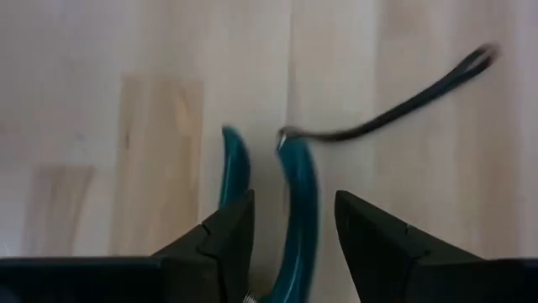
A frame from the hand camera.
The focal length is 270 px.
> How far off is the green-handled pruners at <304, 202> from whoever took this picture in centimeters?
The depth is 12.4 cm.
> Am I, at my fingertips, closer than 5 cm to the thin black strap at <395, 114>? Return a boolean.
false
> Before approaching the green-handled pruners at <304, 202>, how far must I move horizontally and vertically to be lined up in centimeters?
0.5 cm right and 0.7 cm down, roughly.
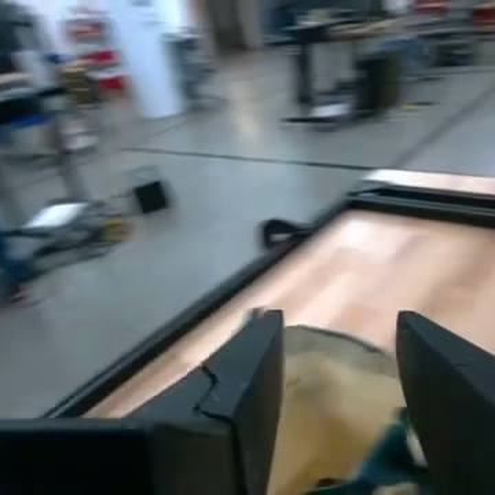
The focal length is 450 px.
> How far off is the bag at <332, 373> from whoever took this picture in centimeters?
The depth is 26.3 cm.
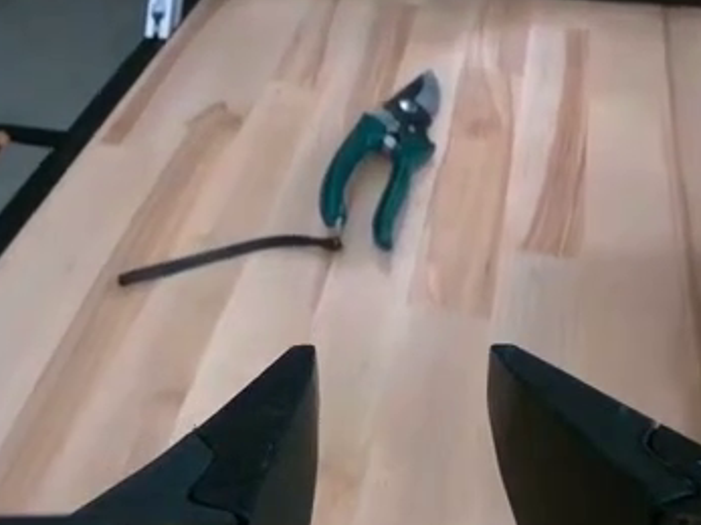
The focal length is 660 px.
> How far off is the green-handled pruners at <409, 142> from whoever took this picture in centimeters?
The depth is 40.0 cm.
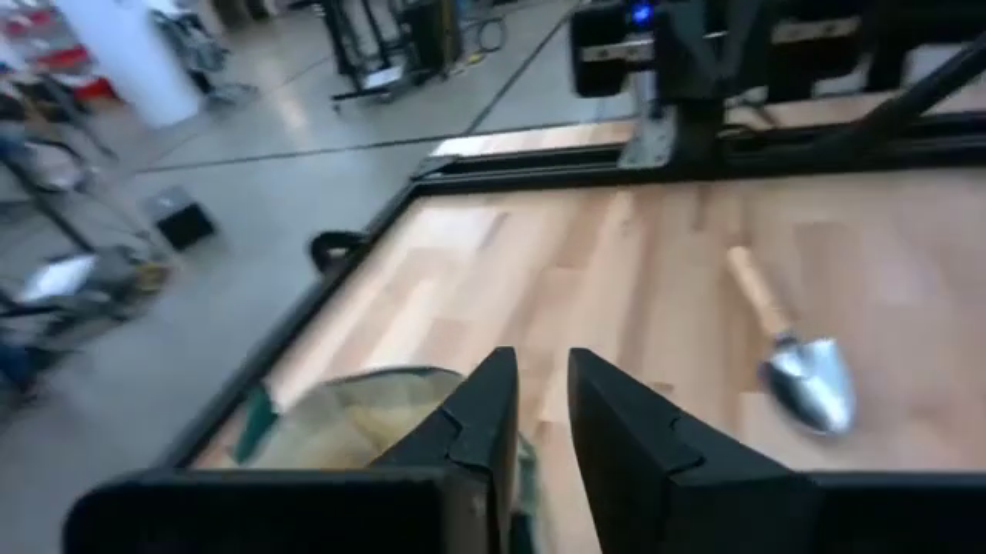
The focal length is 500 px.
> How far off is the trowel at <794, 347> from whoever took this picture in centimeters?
The depth is 33.9 cm.
